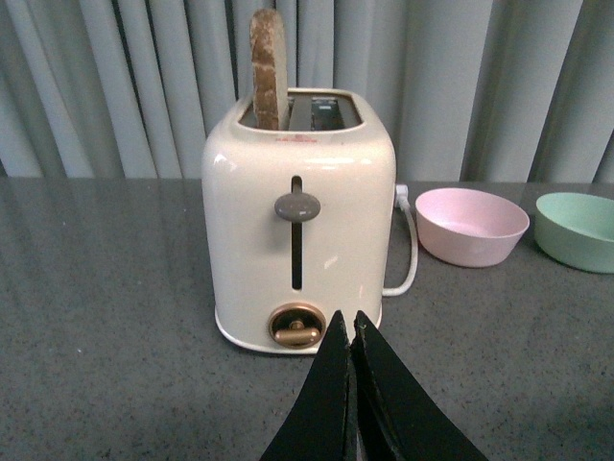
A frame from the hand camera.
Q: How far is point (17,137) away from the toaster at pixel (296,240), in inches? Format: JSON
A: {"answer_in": 23}
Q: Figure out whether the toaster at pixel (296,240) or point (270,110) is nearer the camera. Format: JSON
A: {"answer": "toaster at pixel (296,240)"}
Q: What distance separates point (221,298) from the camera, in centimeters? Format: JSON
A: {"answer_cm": 27}
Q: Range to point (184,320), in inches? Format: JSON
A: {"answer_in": 13}
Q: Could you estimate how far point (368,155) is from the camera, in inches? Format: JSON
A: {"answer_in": 9}
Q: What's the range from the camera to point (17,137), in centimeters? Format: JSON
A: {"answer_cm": 58}
